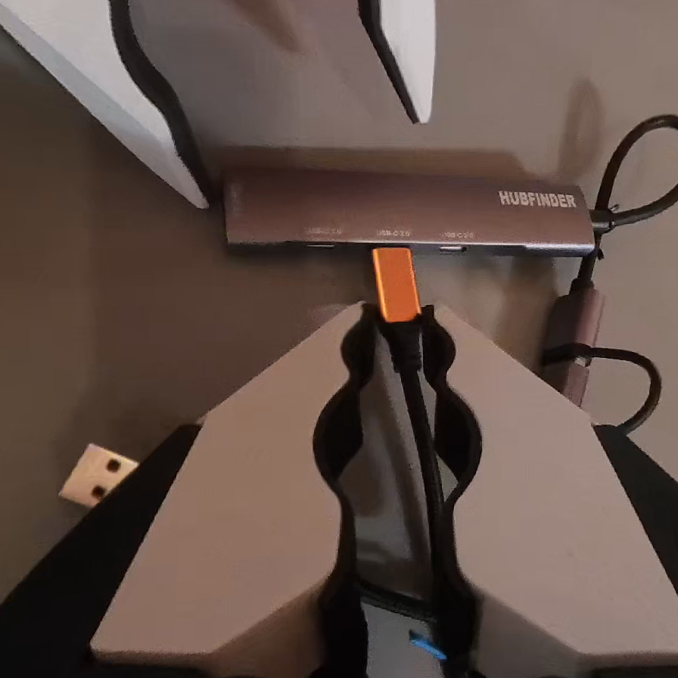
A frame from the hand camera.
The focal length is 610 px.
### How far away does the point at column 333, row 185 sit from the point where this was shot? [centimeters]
About 15.8 cm.

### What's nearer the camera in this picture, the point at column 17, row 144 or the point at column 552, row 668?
The point at column 552, row 668.

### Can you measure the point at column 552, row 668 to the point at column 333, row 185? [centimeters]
About 12.3 cm.

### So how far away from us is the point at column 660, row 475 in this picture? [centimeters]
About 8.1 cm.

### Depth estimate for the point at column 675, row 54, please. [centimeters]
About 23.2 cm.

